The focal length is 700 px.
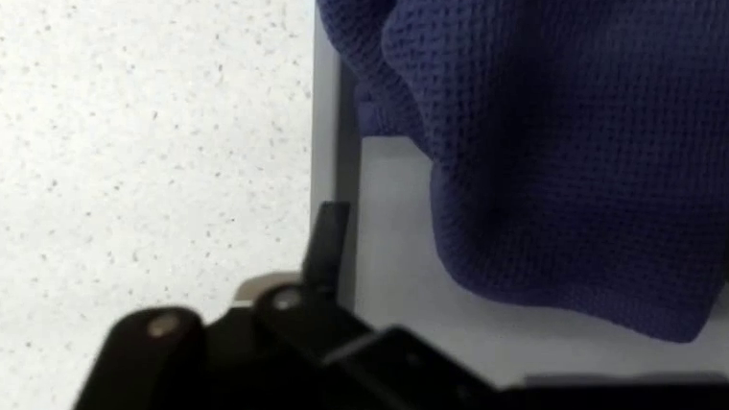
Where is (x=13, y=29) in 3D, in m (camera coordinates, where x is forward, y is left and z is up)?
(0.326, 0.160, 0.081)

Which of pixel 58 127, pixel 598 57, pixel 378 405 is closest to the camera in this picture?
pixel 378 405

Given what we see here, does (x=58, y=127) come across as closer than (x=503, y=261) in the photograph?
No

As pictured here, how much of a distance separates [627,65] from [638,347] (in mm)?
149

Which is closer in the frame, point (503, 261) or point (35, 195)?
point (503, 261)

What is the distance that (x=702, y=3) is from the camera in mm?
247

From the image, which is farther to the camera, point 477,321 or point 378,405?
point 477,321

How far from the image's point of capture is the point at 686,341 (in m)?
0.306

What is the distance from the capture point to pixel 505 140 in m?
0.265

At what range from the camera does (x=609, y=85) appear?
0.869 feet

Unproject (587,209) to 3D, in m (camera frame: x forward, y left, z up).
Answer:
(0.289, -0.093, -0.002)

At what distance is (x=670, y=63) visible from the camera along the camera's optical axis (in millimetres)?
259

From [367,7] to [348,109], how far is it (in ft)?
0.221

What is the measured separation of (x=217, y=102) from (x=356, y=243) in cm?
9.3

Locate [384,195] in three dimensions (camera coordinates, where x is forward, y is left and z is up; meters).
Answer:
(0.328, -0.009, 0.005)

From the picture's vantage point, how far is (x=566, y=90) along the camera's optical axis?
26.6 cm

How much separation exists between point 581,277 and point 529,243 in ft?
0.103

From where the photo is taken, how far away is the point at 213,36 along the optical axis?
31.4 cm

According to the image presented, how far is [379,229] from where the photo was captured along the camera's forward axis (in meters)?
0.335

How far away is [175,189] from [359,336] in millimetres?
260

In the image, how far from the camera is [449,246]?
287 millimetres

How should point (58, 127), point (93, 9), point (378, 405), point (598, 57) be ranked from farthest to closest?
point (58, 127) → point (93, 9) → point (598, 57) → point (378, 405)

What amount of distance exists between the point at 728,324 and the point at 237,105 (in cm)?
25.4
